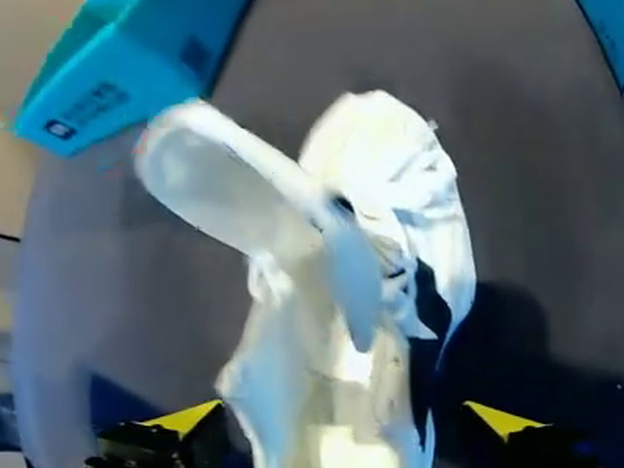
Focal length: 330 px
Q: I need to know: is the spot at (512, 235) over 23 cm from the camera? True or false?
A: false
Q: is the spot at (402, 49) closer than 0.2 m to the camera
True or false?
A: false
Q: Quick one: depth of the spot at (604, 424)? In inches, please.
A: 5 in
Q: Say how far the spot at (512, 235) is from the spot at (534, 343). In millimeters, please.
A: 72 mm
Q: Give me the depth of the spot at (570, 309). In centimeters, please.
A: 16 cm
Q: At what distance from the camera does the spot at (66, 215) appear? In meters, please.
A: 0.42 m
